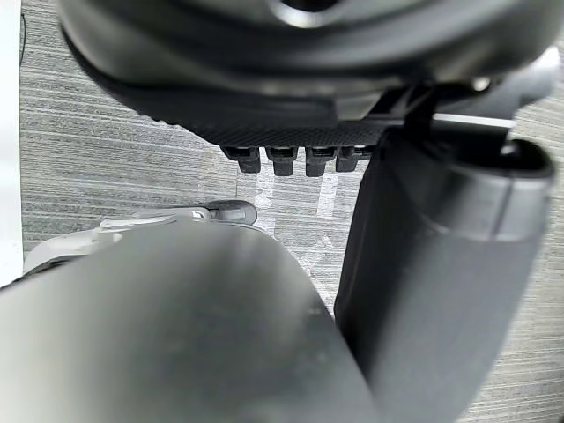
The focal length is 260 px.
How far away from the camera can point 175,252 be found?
3.42 inches

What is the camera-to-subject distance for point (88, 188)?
55.5cm

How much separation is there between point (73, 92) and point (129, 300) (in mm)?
678

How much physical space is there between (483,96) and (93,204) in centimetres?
69.0

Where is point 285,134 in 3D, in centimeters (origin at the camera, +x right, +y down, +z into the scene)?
(-0.2, -2.3, 6.6)

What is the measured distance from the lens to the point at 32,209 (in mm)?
535

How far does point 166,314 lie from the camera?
6.4cm

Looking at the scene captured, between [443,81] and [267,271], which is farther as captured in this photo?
[267,271]

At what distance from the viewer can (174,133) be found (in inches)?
22.69

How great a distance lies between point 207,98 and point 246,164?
6.6 centimetres

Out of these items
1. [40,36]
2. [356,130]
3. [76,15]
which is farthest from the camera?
[40,36]

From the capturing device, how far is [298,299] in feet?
0.238

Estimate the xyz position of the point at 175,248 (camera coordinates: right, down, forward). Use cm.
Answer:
(-4.0, 0.8, 9.0)

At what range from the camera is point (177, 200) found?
23.30 inches

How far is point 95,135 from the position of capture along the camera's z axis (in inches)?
21.52

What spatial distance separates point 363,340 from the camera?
64 mm

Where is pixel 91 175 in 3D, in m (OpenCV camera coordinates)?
(-0.428, -0.104, 0.553)

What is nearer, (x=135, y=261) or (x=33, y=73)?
(x=135, y=261)

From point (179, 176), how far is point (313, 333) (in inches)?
23.66

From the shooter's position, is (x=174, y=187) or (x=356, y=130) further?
(x=174, y=187)

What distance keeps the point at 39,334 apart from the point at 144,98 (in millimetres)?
59

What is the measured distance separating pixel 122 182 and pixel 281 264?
24.00 inches

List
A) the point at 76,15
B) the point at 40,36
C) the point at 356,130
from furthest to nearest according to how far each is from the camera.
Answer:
the point at 40,36
the point at 356,130
the point at 76,15
